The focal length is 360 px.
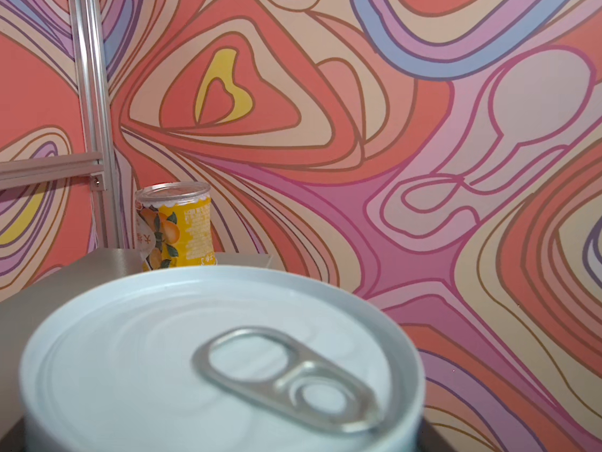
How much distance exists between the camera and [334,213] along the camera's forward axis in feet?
1.651

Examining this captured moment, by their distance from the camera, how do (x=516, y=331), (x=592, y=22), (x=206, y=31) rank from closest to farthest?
(x=592, y=22) → (x=206, y=31) → (x=516, y=331)

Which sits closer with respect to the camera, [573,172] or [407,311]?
[573,172]

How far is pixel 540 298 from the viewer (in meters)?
0.493

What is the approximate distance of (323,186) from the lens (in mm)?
496

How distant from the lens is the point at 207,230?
293 mm

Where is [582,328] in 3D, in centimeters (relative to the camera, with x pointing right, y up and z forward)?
(30.0, -10.1, 49.4)

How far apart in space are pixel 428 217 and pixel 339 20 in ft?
0.822

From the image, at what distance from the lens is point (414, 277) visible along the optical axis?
20.00 inches

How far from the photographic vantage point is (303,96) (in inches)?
18.53

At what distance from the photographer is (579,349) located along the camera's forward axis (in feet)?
1.643

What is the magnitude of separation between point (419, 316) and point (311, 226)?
170 mm

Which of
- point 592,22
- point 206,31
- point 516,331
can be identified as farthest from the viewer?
point 516,331

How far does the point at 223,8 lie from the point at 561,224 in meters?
0.468

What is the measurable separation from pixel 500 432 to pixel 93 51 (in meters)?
0.745

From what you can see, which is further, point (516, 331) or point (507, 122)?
point (516, 331)

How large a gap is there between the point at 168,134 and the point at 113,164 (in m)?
0.116

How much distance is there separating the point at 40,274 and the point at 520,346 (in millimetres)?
623

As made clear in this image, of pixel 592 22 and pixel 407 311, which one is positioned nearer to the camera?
pixel 592 22

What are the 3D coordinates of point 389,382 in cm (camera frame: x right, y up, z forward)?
(1.4, -2.5, 7.2)

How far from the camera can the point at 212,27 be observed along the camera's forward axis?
0.467m

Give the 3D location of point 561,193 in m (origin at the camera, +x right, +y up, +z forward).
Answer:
(0.271, 0.037, 0.461)

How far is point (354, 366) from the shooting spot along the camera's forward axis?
0.075 meters
